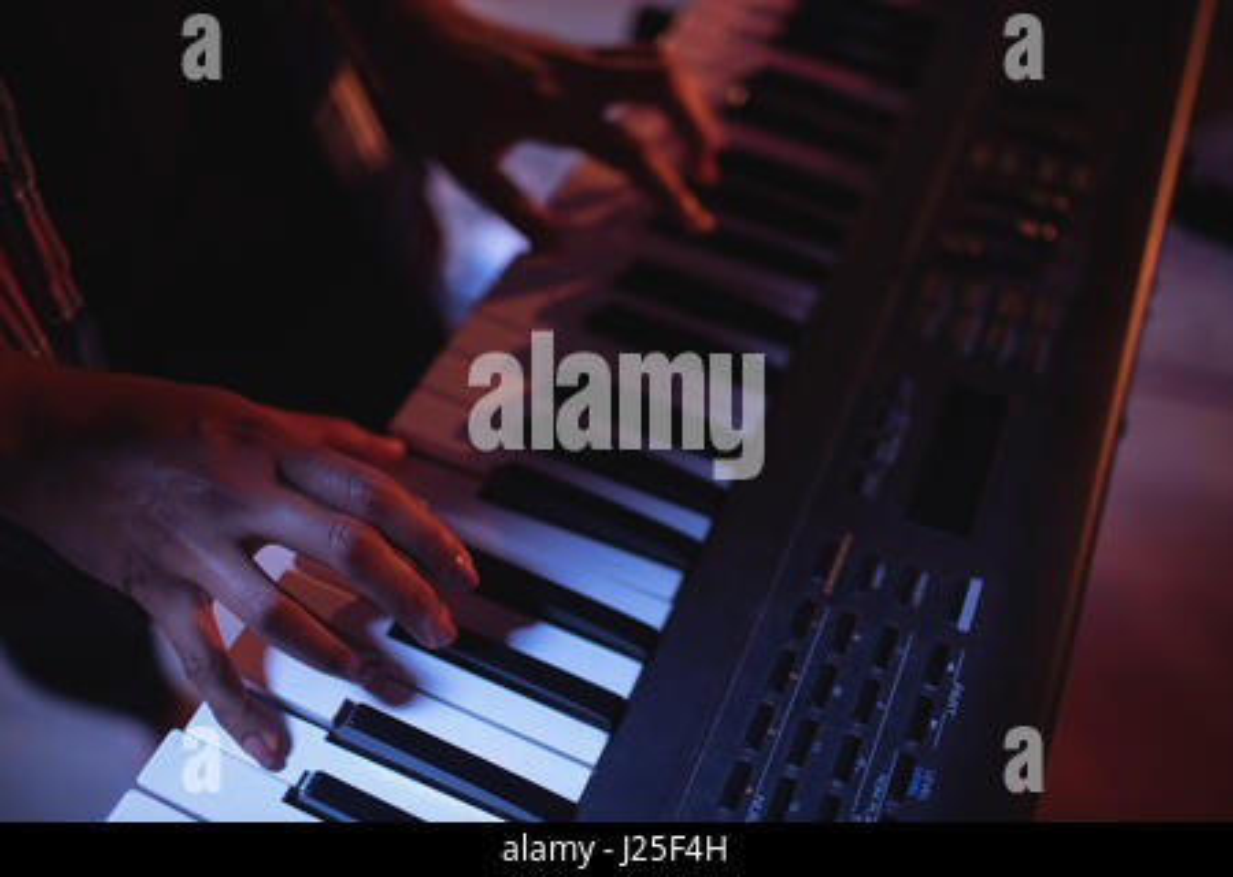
Distance of the black piano key seen at (445, 766) relative to the white piano key seen at (434, 667)? Tell me briefly.
Estimated: 33 mm.
depth from camera for the white piano key seen at (434, 667)
Tell me briefly.
Maybe 441 mm.
